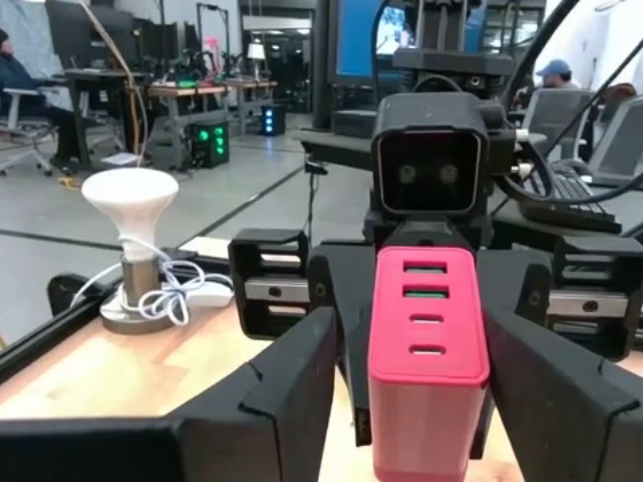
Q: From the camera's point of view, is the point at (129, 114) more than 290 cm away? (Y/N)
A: Y
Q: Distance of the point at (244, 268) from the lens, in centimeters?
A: The depth is 20.9 cm.
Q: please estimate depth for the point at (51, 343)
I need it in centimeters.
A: Close to 48.8 cm.
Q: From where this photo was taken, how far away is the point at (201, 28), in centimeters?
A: Around 499.3 cm.
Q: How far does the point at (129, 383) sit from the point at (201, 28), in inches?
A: 209.5 in or so.
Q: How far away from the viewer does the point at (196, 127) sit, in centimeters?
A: Depth: 468.7 cm.
